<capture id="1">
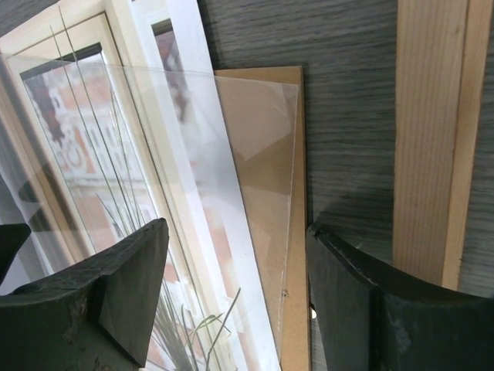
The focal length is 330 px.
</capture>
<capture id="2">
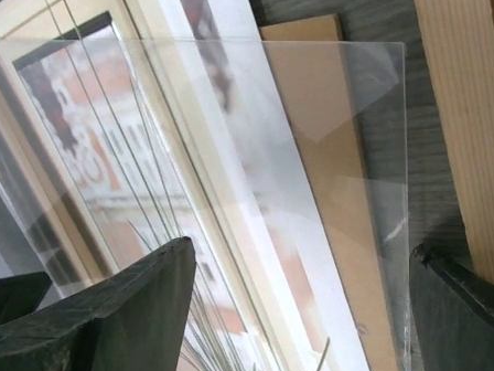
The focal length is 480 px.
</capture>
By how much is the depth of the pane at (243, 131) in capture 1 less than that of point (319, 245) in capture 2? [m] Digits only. 0.023
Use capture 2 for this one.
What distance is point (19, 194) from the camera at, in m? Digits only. 0.346
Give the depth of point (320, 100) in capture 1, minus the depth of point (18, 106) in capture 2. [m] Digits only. -0.157
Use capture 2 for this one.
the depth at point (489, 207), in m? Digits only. 0.104
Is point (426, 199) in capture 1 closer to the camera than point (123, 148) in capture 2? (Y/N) Y
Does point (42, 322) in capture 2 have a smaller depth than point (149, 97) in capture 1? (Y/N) Y
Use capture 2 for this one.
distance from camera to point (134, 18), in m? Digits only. 0.178
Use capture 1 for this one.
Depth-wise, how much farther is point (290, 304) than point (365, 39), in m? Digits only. 0.067
